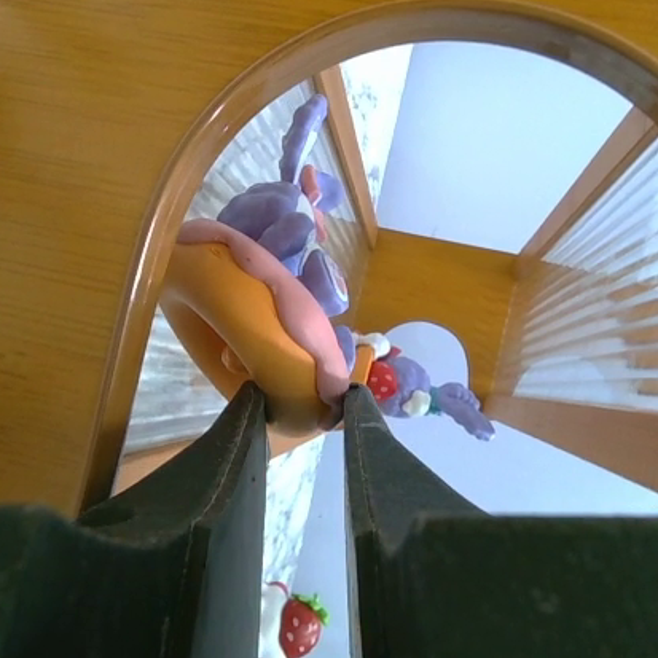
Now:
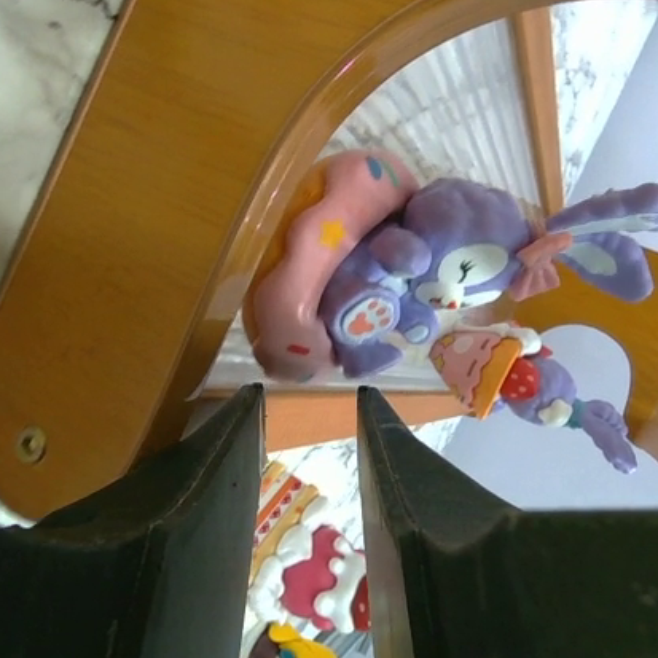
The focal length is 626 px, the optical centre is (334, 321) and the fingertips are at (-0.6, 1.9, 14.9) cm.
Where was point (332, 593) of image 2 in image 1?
[261, 631]
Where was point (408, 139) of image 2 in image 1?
[233, 178]
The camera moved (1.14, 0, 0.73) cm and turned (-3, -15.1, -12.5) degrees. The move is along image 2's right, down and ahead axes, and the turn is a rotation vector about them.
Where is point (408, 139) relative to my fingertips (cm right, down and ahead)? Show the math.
Same point in image 1: (233, 178)
Lens distortion: small
With the camera's turn undone = (233, 178) rotated by (3, 15.1, 12.5) degrees = (435, 143)
Disparity in x = 435 − 408 = 27 px
Pixels from centre = 435 − 334 = 101 px
Depth = (focal length × move right − pixels from centre × move ahead) ÷ disparity = (626 × 1.14 − 101 × 0.73) ÷ 27 = (713.64 − 73.73) ÷ 27 = 639.91 ÷ 27 = 23.7 cm
Right of the camera = (x − centre x) × depth ÷ focal length = (408 − 334) × 23.7 ÷ 626 = 2.8 cm
Down from the camera = (y − centre y) × depth ÷ focal length = (139 − 321) × 23.7 ÷ 626 = -6.9 cm
Offset = (right, down, depth) − fingertips = (2.8, -6.9, 23.7) − (-0.6, 1.9, 14.9) = (3.4, -8.8, 8.8) cm
Would closing now pinch that exact spot? no
